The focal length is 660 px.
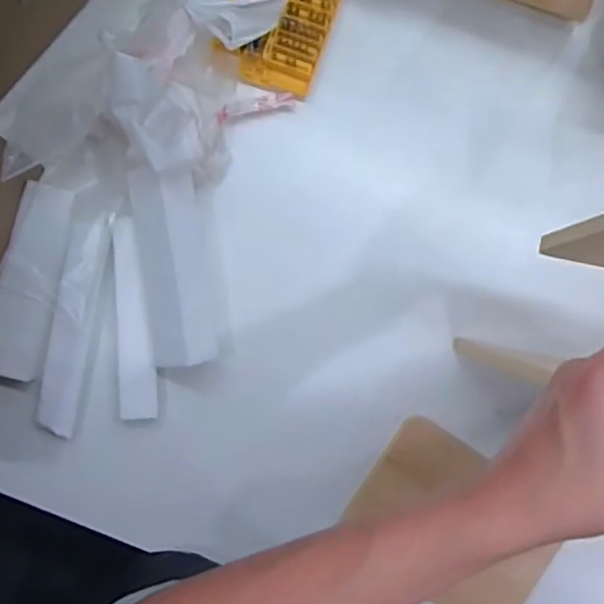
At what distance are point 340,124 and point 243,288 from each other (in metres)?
0.201

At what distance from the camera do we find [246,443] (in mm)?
705

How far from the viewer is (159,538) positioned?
68.5 cm

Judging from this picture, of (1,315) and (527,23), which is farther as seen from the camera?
(527,23)

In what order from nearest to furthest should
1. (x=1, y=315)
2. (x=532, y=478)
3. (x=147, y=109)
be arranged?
1. (x=532, y=478)
2. (x=147, y=109)
3. (x=1, y=315)

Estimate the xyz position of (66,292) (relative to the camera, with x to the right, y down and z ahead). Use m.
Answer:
(-0.245, -0.010, 0.666)

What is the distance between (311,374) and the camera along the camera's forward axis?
0.721 metres

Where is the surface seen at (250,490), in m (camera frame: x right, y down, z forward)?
(-0.056, 0.199, 0.703)

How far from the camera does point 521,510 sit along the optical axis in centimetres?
35.5

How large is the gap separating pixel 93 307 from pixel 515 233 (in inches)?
17.57

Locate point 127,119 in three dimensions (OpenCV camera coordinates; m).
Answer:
(-0.157, -0.165, 0.582)

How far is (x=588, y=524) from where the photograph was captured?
1.140 ft

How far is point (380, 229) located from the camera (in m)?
0.719

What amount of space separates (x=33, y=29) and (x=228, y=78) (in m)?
0.195

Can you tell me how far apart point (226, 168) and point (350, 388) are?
269 mm

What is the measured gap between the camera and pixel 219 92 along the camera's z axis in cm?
65.5

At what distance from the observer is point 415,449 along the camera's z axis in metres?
0.689

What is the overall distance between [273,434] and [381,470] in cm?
11.6

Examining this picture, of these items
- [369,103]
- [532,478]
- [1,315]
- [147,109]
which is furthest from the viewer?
[369,103]

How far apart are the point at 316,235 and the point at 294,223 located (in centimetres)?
2.6

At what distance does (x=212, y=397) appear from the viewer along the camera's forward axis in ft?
2.311

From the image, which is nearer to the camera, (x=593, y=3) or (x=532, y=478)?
(x=532, y=478)
